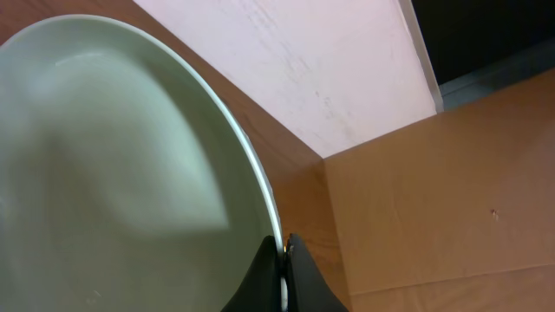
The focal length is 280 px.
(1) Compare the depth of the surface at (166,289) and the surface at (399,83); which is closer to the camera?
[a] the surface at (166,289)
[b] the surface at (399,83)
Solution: [a] the surface at (166,289)
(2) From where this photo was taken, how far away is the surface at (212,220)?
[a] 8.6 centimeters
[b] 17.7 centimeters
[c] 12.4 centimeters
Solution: [c] 12.4 centimeters
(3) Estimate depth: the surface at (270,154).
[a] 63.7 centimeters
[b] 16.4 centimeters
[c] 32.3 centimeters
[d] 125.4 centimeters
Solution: [a] 63.7 centimeters
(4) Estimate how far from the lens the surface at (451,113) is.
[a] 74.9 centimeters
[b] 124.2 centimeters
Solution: [a] 74.9 centimeters
